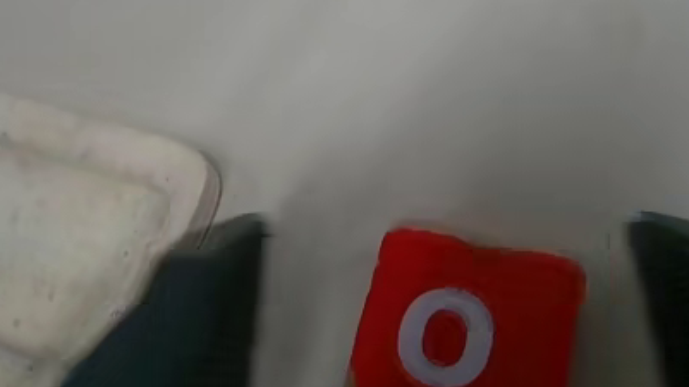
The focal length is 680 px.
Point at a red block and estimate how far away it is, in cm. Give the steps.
Position in the image: (464, 337)
Edge pixels: (359, 326), (568, 370)
Size in pixels = √((568 − 359)² + (370 − 326)²) = 214 px
True size ≈ 2.9 cm
Distance from the camera = focal length × true size ÷ size in pixels = 680 × 2.9 ÷ 214 = 9.2 cm
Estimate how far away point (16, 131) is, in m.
0.126
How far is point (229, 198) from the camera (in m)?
0.118
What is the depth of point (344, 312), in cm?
10.7
